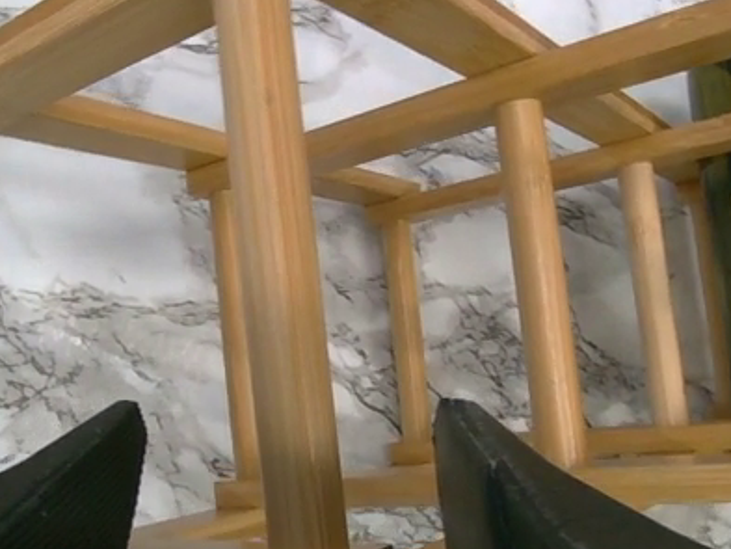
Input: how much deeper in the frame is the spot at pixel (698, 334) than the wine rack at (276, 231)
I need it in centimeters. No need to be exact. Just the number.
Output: 26
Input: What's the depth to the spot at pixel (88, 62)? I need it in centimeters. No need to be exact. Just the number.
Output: 16
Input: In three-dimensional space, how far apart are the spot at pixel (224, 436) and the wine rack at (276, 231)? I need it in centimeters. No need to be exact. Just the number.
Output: 24
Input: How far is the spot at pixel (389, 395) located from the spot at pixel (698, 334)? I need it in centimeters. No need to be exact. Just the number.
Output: 15
